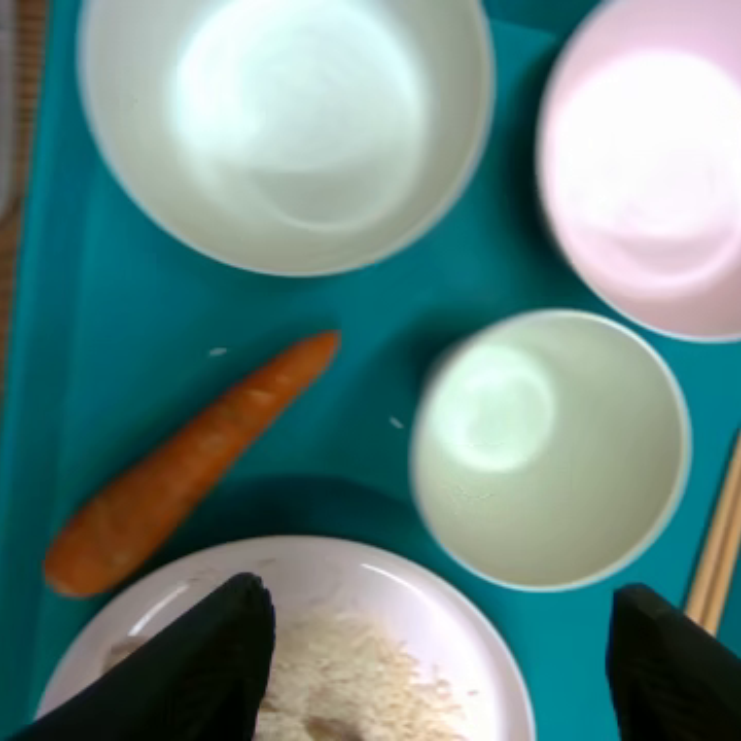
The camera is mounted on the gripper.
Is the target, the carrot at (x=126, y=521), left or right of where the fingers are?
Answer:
left
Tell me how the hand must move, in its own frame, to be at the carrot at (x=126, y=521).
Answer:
left by 106 millimetres, then down by 72 millimetres, then forward by 108 millimetres
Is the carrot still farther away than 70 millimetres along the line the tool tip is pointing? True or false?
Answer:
true
